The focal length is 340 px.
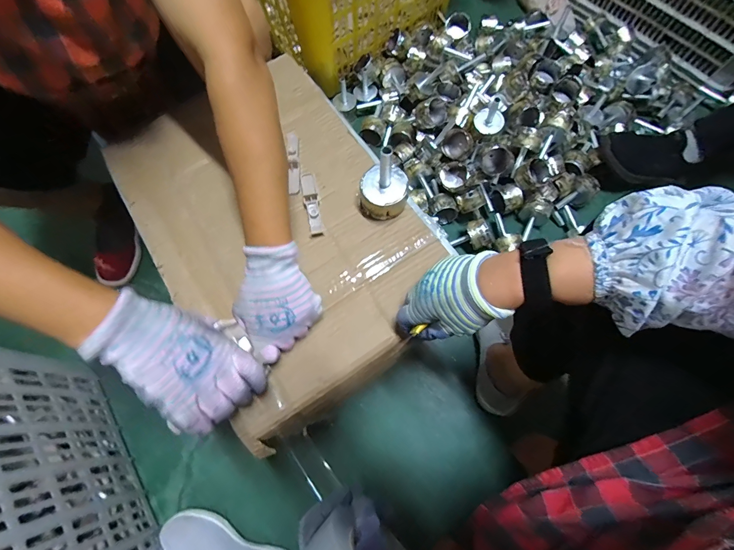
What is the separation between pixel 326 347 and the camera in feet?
1.36

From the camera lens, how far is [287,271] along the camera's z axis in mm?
380

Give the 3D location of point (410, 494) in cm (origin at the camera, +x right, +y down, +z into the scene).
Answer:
(7.9, 40.6, 63.2)

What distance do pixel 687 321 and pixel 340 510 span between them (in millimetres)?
321

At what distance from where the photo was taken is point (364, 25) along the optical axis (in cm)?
87.3

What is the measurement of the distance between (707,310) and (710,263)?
3.9 cm

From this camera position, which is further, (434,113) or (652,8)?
(652,8)

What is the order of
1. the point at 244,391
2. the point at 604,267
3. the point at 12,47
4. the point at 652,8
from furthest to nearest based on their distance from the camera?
1. the point at 652,8
2. the point at 12,47
3. the point at 244,391
4. the point at 604,267

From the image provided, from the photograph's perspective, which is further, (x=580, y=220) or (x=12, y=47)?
(x=580, y=220)

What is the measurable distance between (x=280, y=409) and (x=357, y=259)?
0.21 meters

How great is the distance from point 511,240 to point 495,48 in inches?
21.58

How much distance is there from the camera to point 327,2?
0.72 metres

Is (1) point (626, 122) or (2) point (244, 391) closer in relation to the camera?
(2) point (244, 391)

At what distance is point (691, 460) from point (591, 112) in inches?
33.23

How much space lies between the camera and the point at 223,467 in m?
0.64

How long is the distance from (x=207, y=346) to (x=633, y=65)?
1.22 meters

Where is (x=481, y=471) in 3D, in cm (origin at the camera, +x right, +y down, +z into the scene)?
(21.1, 36.3, 63.4)

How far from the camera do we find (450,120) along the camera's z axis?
0.76 m

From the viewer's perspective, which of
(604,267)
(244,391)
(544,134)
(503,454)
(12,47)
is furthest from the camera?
(544,134)

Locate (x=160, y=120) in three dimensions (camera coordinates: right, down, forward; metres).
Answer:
(-0.333, -0.248, 0.551)

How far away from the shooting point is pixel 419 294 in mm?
356

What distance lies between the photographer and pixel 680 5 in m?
0.86

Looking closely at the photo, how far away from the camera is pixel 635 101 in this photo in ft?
2.91
